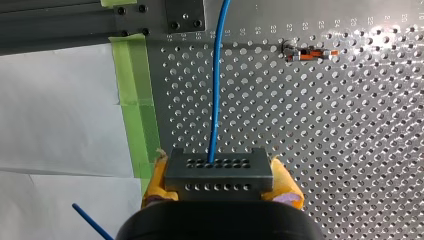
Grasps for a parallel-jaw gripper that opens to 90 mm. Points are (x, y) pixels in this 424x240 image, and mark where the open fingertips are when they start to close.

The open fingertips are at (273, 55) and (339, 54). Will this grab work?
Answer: Yes

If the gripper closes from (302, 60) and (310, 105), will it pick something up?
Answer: No

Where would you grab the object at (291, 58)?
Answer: [[306, 35], [306, 72]]

